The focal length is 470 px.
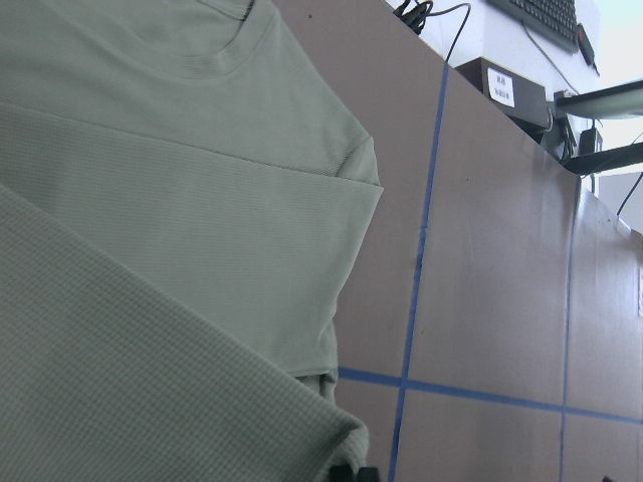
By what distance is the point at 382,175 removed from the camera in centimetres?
50.8

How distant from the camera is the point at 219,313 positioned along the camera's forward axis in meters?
0.359

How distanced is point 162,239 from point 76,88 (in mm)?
114

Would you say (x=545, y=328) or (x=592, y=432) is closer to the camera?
(x=545, y=328)

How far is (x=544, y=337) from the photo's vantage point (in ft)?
2.383

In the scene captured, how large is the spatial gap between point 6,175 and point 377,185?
32.8 cm

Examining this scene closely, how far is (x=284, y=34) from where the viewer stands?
431 mm

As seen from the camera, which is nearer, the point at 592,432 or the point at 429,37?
the point at 429,37

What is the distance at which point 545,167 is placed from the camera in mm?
777

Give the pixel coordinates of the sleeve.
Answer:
[132,381]

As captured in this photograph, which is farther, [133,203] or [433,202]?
[433,202]

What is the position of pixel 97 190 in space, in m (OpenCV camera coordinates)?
(-0.149, -0.036, 0.311)

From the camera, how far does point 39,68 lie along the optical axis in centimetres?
29.5

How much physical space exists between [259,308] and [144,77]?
19.5cm

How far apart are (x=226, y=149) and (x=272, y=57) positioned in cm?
10.4

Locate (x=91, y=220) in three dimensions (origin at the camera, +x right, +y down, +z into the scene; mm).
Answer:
(-151, -15, 307)

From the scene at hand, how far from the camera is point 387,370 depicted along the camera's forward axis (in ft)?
1.598

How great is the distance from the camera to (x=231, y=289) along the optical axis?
0.368 m
